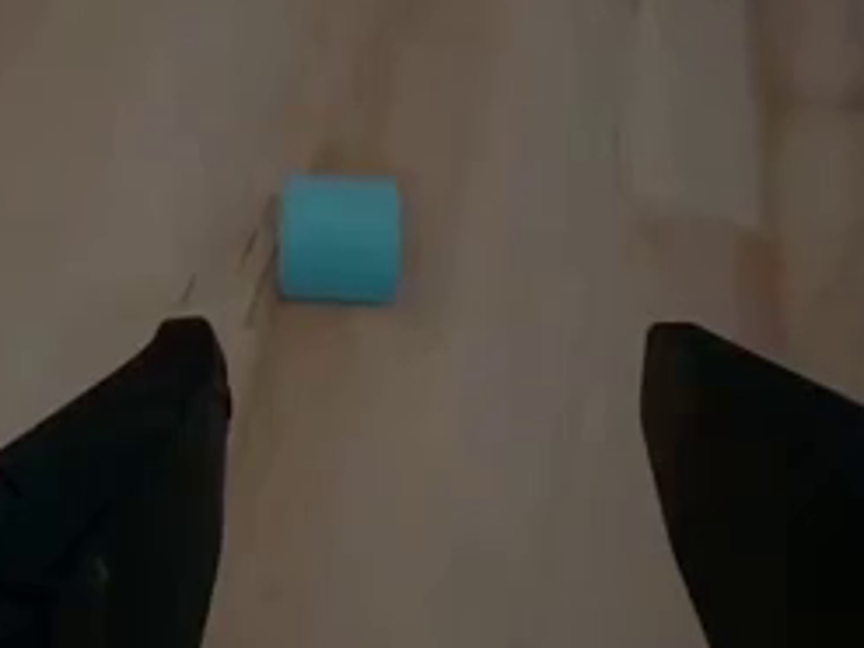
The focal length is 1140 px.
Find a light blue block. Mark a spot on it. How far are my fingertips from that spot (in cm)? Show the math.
Where the fingertips would meet: at (452, 386), depth ≈ 11.0 cm
Light blue block: at (341, 239), depth ≈ 28.1 cm
Forward = object depth - fingertip depth = 28.1 - 11.0 = 17.1 cm
Right of the fingertips ≈ -1.2 cm
Down from the fingertips ≈ -0.6 cm
Total distance = sqrt(forward^2 + right^2 + down^2) = sqrt(17.1^2 + (-1.2)^2 + (-0.6)^2) = 17.2 cm
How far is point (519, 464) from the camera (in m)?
0.267
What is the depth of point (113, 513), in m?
0.069
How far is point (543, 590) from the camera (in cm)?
24.5
